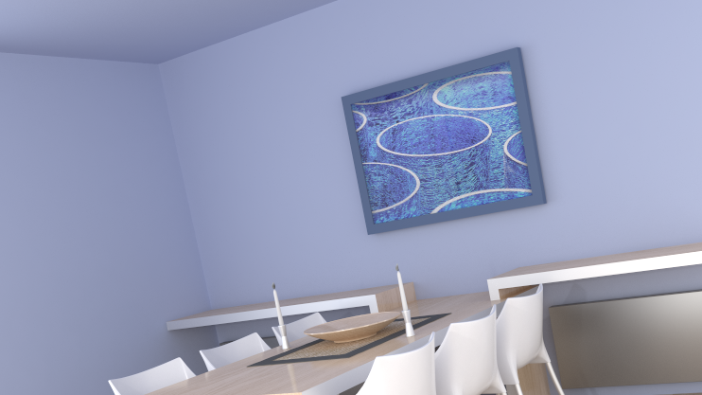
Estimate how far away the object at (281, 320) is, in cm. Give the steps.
Edges: (274, 283), (285, 349)
Real size ≈ 34.3 cm
Size in pixels = sqrt((285 - 274)^2 + (349 - 283)^2) = 67 px
Focal length ≈ 840 px
Distance from the camera = focal length * real size / size in pixels = 840 * 34.3 / 67 = 430.0 cm
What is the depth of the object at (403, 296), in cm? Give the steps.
Edges: (397, 266), (408, 337)
Real size ≈ 33.5 cm
Size in pixels = sqrt((408 - 397)^2 + (337 - 266)^2) = 72 px
Distance from the camera = focal length * real size / size in pixels = 840 * 33.5 / 72 = 390.8 cm
